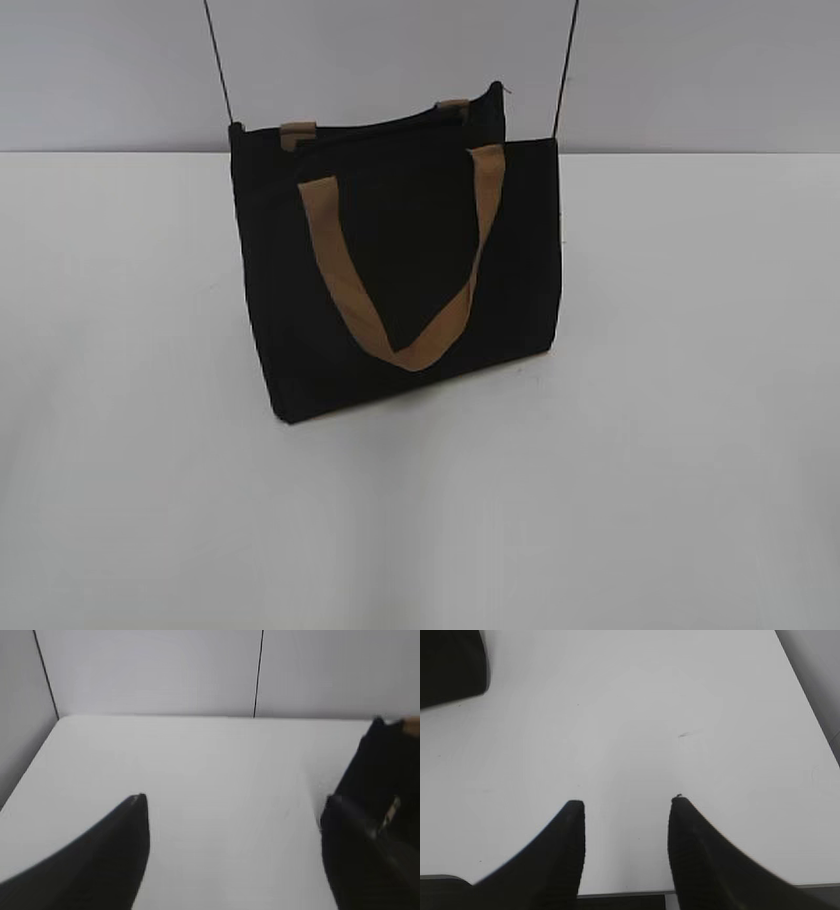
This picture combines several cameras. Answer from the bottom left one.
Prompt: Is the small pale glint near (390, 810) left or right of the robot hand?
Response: Right.

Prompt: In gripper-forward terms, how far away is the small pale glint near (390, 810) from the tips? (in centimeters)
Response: 21.5 cm.

